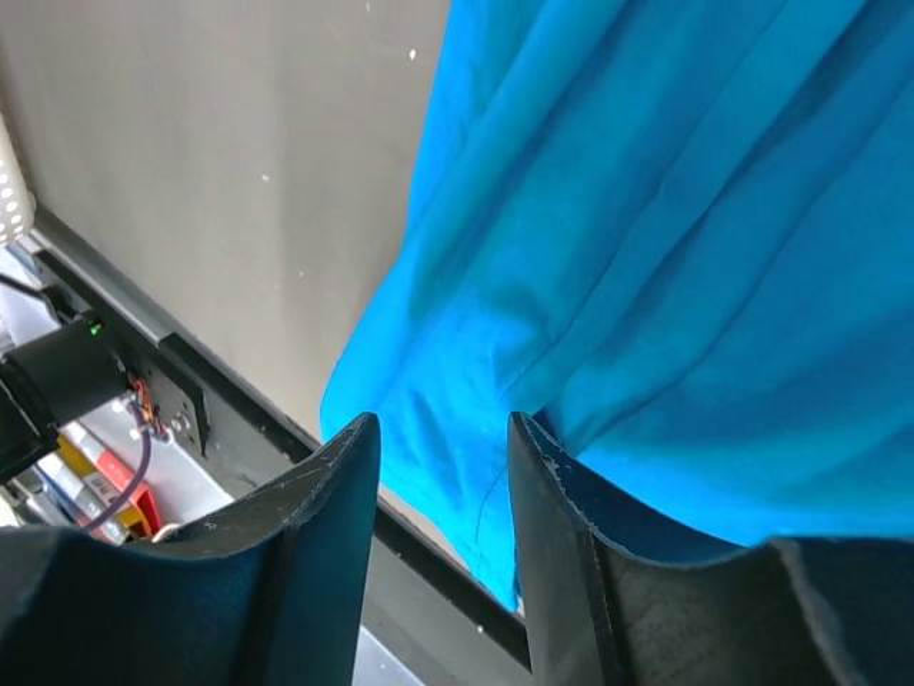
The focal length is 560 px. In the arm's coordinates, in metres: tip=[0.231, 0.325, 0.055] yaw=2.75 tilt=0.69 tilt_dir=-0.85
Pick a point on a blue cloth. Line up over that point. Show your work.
Blue cloth: pixel (654, 260)
Going straight down, the gripper lands at: (513, 362)
Gap right in the image ≈ 0.036 m
Gap up in the image ≈ 0.044 m
Image right, in the arm's axes = (cos(yaw), sin(yaw)) = (cos(2.75), sin(2.75)) = (-0.924, 0.382)
Image up, in the arm's axes = (-sin(yaw), cos(yaw)) = (-0.382, -0.924)
Move = gap right * image right + gap up * image up = 0.036 * (-0.924, 0.382) + 0.044 * (-0.382, -0.924) = (-0.050, -0.027) m
Goal = tip + move = (0.231, 0.325) + (-0.050, -0.027) = (0.181, 0.298) m
Length of the move = sqrt((-0.050)^2 + (-0.027)^2) = 0.057 m
Lined up already (within 0.02 m)? 0.057 >= 0.02, so no
